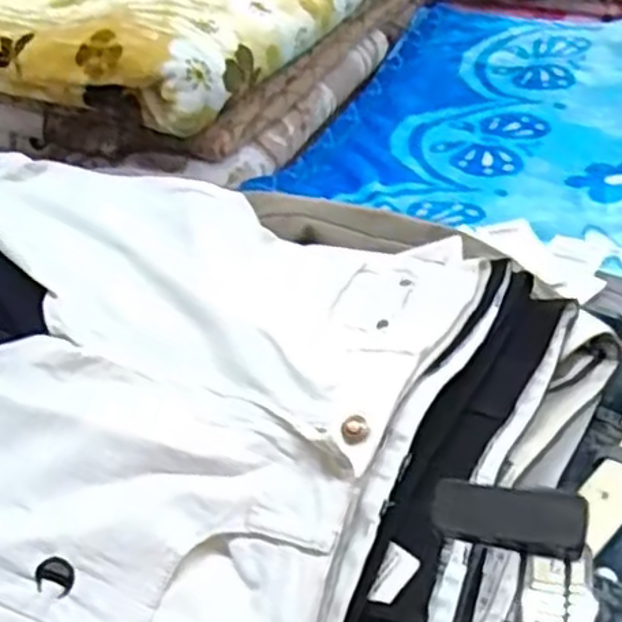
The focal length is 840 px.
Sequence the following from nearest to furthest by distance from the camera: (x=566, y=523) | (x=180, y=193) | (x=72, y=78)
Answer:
1. (x=566, y=523)
2. (x=180, y=193)
3. (x=72, y=78)

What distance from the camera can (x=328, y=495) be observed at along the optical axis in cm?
49.6

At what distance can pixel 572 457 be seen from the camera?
23.07 inches

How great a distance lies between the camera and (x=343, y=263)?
2.265ft

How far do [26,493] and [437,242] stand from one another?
1.222ft

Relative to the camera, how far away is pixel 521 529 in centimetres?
33.0

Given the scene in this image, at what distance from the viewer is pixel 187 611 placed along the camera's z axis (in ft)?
1.625

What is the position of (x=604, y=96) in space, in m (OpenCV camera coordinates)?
(0.402, -0.294, 1.166)

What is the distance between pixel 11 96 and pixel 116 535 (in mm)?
729

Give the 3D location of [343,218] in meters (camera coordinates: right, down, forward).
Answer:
(0.028, -0.082, 0.754)

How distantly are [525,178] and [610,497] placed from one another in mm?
556

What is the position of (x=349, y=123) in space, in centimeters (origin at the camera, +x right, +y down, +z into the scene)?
(5.3, -25.8, 115.7)

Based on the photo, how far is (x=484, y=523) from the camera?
336mm

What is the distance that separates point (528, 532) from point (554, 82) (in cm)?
101.5

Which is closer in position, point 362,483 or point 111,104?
point 362,483

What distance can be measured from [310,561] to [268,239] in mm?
334

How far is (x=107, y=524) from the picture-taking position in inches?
20.50

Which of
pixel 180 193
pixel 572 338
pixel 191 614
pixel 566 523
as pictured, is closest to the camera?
pixel 566 523

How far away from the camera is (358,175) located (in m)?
1.047

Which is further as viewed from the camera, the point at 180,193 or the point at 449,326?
the point at 180,193

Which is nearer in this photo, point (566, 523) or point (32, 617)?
point (566, 523)

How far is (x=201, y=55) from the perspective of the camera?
921 mm

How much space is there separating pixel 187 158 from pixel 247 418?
508 mm
